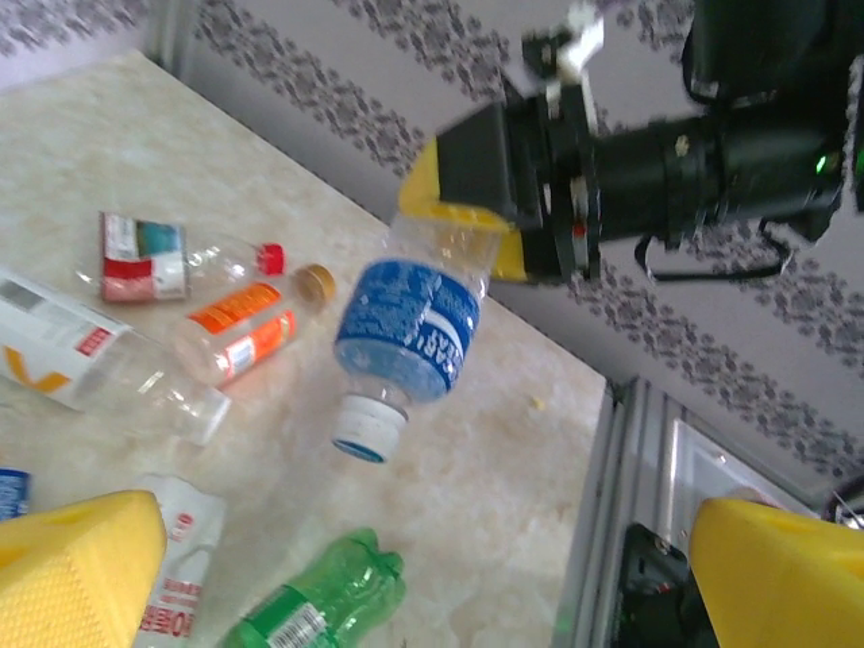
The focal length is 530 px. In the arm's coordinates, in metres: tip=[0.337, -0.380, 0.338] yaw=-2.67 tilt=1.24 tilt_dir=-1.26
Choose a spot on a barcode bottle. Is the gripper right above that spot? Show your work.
Barcode bottle: at (412, 311)
Where the gripper would land: below the picture
Error right in the picture ≈ 0.029 m
Error up in the picture ≈ 0.131 m
Picture right, in the arm's axes = (cos(yaw), sin(yaw)) = (cos(-2.67), sin(-2.67)) = (-0.891, -0.454)
Picture up, in the arm's axes = (-sin(yaw), cos(yaw)) = (0.454, -0.891)
Move = error right × picture right + error up × picture up = 0.029 × (-0.891, -0.454) + 0.131 × (0.454, -0.891) = (0.034, -0.130) m
Target = tip + move = (0.337, -0.380) + (0.034, -0.130) = (0.371, -0.510) m
Distance to move = √(0.034² + (-0.130)²) = 0.134 m
Lined up (within 0.02 m)? 0.134 ≥ 0.02, so no
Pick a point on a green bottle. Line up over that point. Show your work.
Green bottle: at (348, 590)
Where the gripper would land: below the picture
Error right in the picture ≈ 0.073 m
Error up in the picture ≈ 0.067 m
Picture right, in the arm's axes = (cos(yaw), sin(yaw)) = (cos(-2.67), sin(-2.67)) = (-0.891, -0.454)
Picture up, in the arm's axes = (-sin(yaw), cos(yaw)) = (0.454, -0.891)
Move = error right × picture right + error up × picture up = 0.073 × (-0.891, -0.454) + 0.067 × (0.454, -0.891) = (-0.035, -0.093) m
Target = tip + move = (0.337, -0.380) + (-0.035, -0.093) = (0.302, -0.473) m
Distance to move = √((-0.035)² + (-0.093)²) = 0.099 m
Lined up already (within 0.02 m)? 0.099 ≥ 0.02, so no
